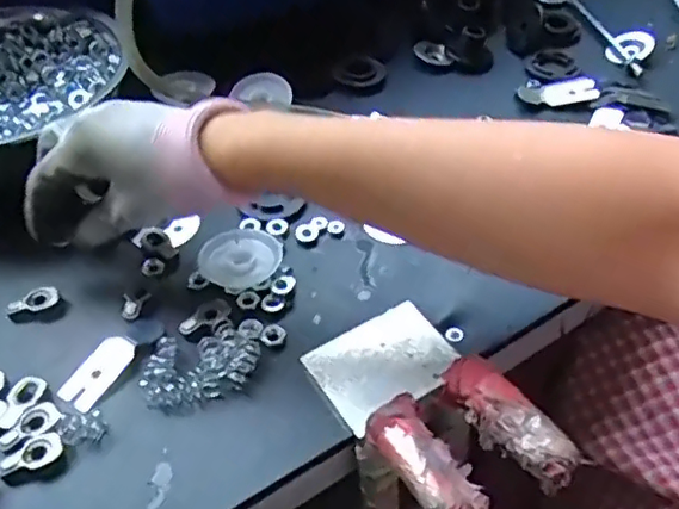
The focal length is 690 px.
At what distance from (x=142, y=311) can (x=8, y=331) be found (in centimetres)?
7.6

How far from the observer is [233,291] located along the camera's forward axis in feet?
1.355

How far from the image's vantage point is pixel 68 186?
0.376 m

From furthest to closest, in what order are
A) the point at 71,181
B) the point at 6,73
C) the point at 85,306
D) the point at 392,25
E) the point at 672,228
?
the point at 392,25
the point at 6,73
the point at 85,306
the point at 71,181
the point at 672,228

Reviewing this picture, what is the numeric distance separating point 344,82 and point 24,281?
0.946ft

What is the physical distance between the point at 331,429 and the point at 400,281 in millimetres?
108

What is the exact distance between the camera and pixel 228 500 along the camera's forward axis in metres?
0.335

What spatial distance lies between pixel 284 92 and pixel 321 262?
17.6cm

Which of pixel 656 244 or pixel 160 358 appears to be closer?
pixel 656 244

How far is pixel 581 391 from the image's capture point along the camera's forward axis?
0.454 metres

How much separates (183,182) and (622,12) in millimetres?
482

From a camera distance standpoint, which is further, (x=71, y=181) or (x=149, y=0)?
(x=149, y=0)

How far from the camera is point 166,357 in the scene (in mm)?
378

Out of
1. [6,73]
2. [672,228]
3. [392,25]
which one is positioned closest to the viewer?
[672,228]

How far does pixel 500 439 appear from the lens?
1.062 feet

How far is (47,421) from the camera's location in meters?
0.355

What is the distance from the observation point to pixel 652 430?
1.429 ft

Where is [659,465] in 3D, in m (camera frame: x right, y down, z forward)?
(0.193, 0.127, 0.417)

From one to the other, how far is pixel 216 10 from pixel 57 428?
0.336 m

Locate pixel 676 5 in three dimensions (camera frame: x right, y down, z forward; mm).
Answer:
(324, -240, 647)

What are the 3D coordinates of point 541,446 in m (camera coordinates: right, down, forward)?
(0.091, 0.086, 0.312)

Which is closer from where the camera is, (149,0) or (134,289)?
(134,289)

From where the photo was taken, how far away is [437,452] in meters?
0.314
